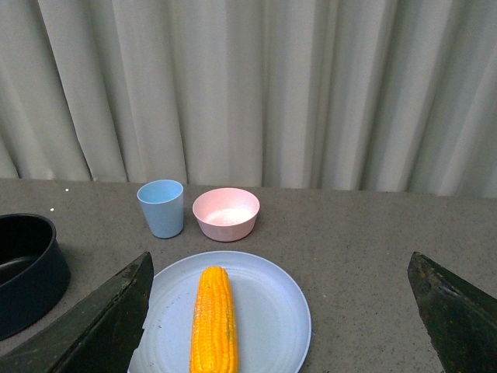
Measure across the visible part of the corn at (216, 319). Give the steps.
True size ≈ 4.6 cm
Opposite edges: (194, 319), (234, 319)
Size in the image = 234 - 194 = 40 px
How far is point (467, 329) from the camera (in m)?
0.076
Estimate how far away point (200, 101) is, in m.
0.615
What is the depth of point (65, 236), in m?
0.556
